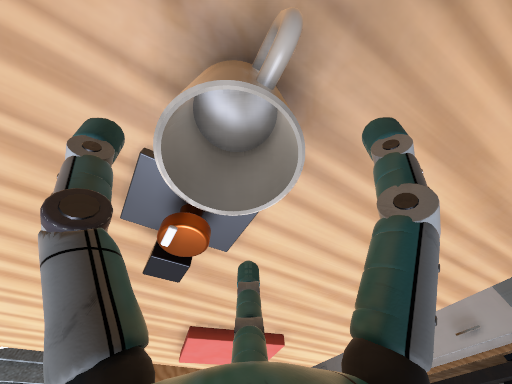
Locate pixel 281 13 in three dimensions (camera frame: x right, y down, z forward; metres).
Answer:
(0.014, -0.095, 0.116)

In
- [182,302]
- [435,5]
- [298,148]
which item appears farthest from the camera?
[182,302]

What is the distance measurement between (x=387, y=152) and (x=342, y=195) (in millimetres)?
194

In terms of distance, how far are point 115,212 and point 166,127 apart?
20.0 cm

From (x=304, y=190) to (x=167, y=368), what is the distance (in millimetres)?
1194

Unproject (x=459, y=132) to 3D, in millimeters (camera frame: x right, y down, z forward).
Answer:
(205, -60, 219)

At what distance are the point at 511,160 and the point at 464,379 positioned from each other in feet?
6.655

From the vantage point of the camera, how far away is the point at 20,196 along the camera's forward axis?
244mm

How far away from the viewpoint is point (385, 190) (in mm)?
68

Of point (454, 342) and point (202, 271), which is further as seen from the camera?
point (454, 342)

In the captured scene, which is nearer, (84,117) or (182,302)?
(84,117)

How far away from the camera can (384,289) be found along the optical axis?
4.9 cm

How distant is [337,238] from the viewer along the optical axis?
31.2 cm

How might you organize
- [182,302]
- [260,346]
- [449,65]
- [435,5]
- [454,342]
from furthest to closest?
[454,342], [182,302], [449,65], [435,5], [260,346]

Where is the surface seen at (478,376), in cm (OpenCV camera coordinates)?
(140.2, 116.2, 137.4)

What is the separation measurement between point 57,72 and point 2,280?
0.372 metres

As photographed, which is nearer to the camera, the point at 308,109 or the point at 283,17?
the point at 283,17

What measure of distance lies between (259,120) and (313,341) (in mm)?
590

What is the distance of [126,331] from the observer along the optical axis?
4.4 centimetres

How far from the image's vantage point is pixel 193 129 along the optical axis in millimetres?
187

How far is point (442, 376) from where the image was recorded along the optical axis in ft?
5.300

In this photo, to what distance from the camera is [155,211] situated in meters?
0.252

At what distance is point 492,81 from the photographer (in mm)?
191
